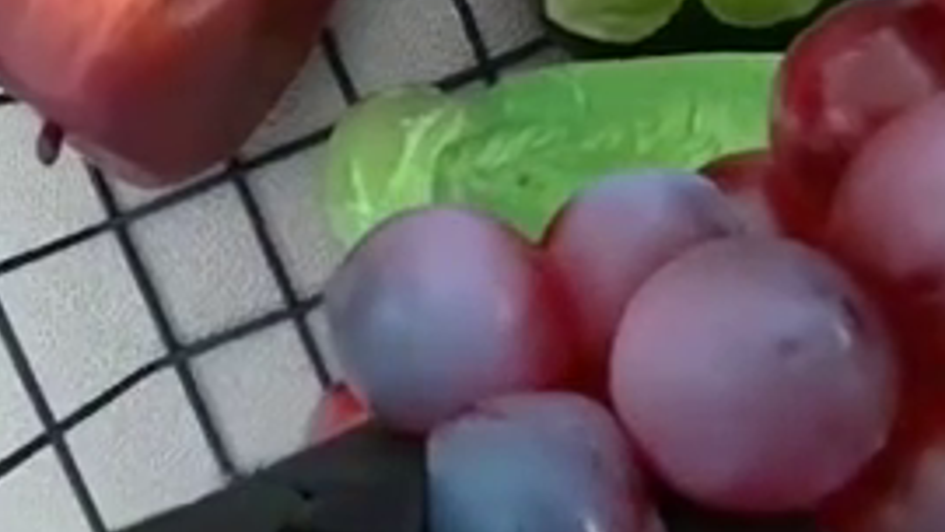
Q: will need to grip the red round fruit at 754,362, how wide is it
[millimeters]
A: about 17 millimeters
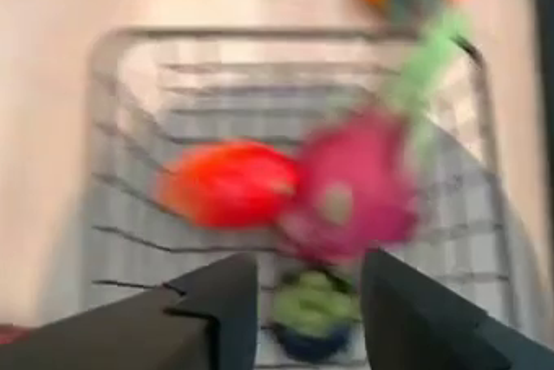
Q: will need to grip the pink dragon fruit, how wide is it
[millimeters]
A: about 70 millimeters
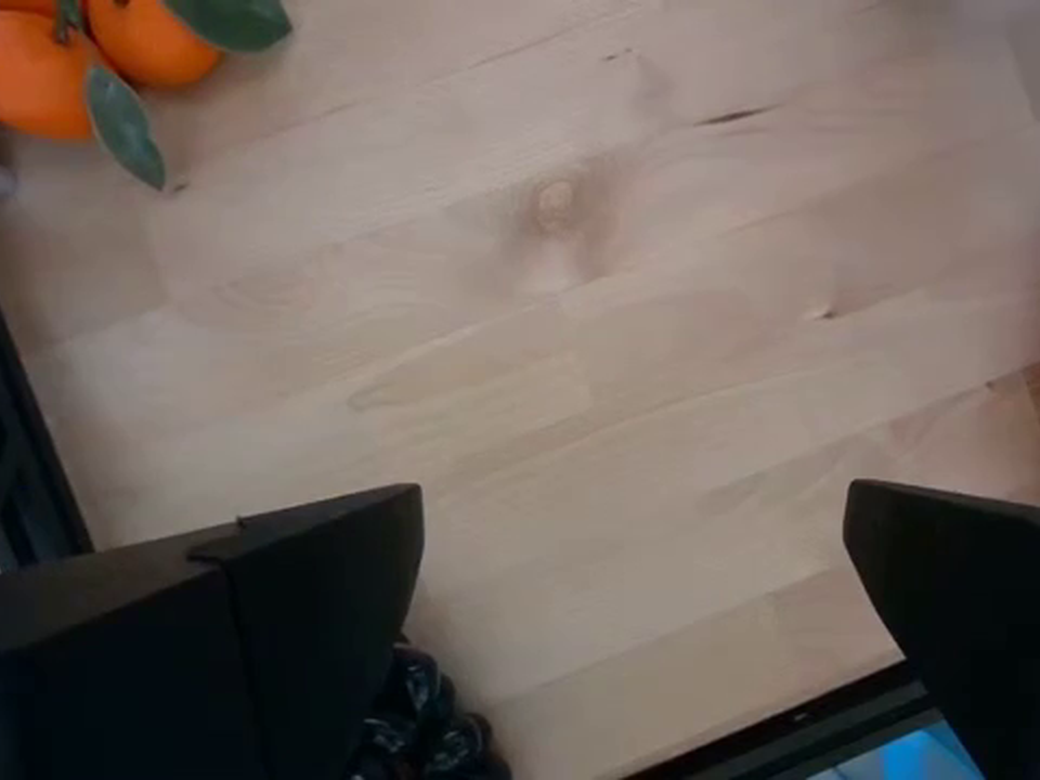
Q: will need to grip the green leafy stalk at 113,105, how wide is it
[millimeters]
A: about 16 millimeters
